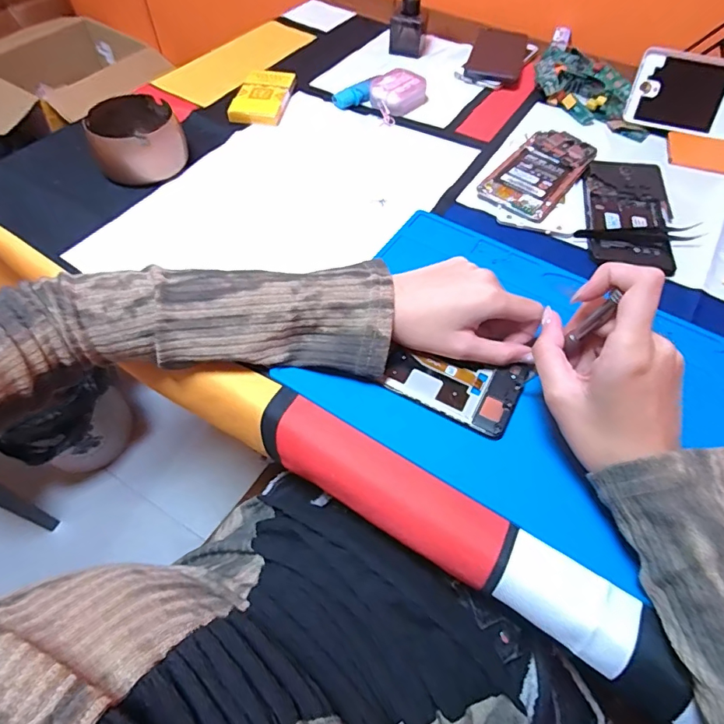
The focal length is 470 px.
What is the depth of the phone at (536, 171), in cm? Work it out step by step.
Opposite edges: (572, 135), (504, 209)
Real size across the view ~ 10.2 cm
Apparent size = sqrt((572 - 504)**2 + (209 - 135)**2) = 100 px
Distance from the camera = focal length * real size / apparent size = 470 * 10.2 / 100 = 47.9 cm
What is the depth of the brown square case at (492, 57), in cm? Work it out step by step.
Opposite edges: (470, 52), (523, 64)
Real size across the view ~ 7.1 cm
Apparent size = sqrt((523 - 470)**2 + (64 - 52)**2) = 54 px
Distance from the camera = focal length * real size / apparent size = 470 * 7.1 / 54 = 61.8 cm
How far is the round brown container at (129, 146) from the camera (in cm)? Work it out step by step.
Opposite edges: (87, 140), (186, 140)
Real size across the view ~ 9.9 cm
Apparent size = 186 - 87 = 99 px
Distance from the camera = focal length * real size / apparent size = 470 * 9.9 / 99 = 47.0 cm
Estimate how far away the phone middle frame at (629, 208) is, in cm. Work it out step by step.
Opposite edges: (629, 163), (629, 263)
Real size across the view ~ 9.6 cm
Apparent size = 263 - 163 = 100 px
Distance from the camera = focal length * real size / apparent size = 470 * 9.6 / 100 = 45.1 cm
